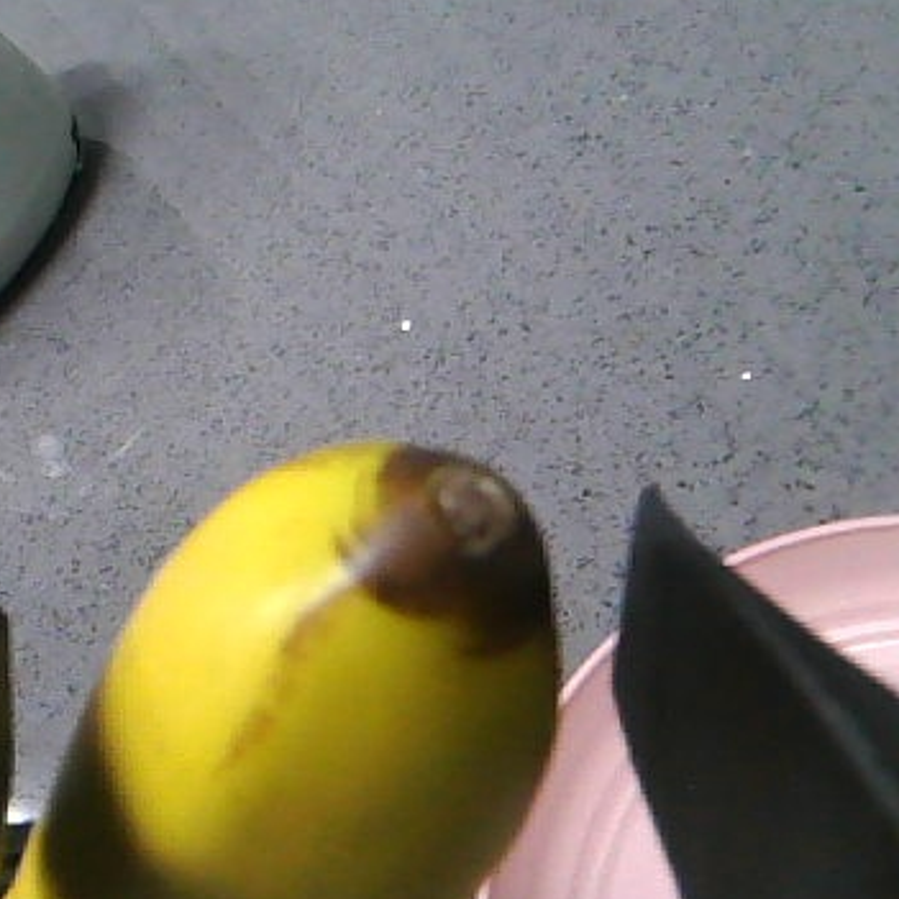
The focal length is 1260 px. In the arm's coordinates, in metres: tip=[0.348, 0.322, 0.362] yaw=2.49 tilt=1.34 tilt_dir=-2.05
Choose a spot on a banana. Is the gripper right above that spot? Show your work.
Banana: at (313, 741)
Where the gripper would land: (311, 636)
Offset right in the image ≈ 0.007 m
Offset up in the image ≈ -0.019 m
Image right, in the arm's axes = (cos(yaw), sin(yaw)) = (cos(2.49), sin(2.49)) = (-0.795, 0.606)
Image up, in the arm's axes = (-sin(yaw), cos(yaw)) = (-0.606, -0.795)
Move = offset right × image right + offset up × image up = 0.007 × (-0.795, 0.606) + (-0.019) × (-0.606, -0.795) = (0.006, 0.019) m
Target = tip + move = (0.348, 0.322) + (0.006, 0.019) = (0.354, 0.341) m
Distance to move = √(0.006² + 0.019²) = 0.01992 m
Lined up (within 0.02 m)? 0.01992 < 0.02, so yes
